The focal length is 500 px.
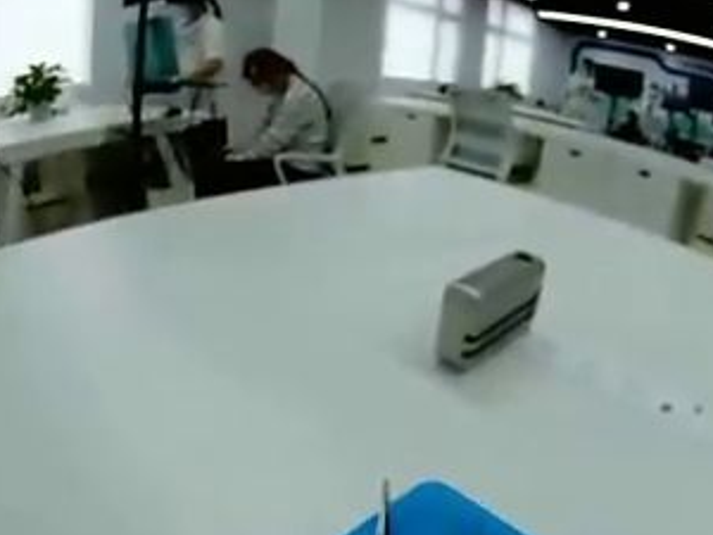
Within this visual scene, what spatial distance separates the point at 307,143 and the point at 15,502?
216.6 centimetres

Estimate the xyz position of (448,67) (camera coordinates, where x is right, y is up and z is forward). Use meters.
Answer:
(1.057, 2.378, 5.553)

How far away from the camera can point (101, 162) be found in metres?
2.286

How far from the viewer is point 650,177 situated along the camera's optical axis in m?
2.165

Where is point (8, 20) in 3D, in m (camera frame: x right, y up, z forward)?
(-2.828, 2.091, 3.007)

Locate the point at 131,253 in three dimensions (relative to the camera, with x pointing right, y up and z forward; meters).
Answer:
(-0.260, 0.020, 0.543)

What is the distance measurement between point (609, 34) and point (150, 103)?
18.223ft

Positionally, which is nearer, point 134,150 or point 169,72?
point 169,72

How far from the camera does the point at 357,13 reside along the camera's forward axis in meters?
3.908

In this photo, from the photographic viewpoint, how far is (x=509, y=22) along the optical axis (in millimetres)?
5521

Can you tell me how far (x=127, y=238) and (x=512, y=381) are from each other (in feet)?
1.586

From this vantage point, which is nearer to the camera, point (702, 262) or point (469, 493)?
point (469, 493)

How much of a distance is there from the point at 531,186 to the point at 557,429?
106.20 inches

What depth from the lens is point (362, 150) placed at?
12.005 ft

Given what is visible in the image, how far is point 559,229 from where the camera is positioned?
2.474ft

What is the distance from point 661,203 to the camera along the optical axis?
2.140 m

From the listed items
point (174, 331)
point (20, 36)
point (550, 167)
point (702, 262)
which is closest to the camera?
point (174, 331)

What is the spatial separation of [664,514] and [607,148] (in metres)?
2.484

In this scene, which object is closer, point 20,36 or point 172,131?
point 172,131

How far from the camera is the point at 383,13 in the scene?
409.9 cm

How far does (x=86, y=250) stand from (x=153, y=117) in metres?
1.622

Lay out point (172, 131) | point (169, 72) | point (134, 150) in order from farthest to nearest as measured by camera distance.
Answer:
point (172, 131)
point (134, 150)
point (169, 72)

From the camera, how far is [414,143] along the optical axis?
329.7 centimetres
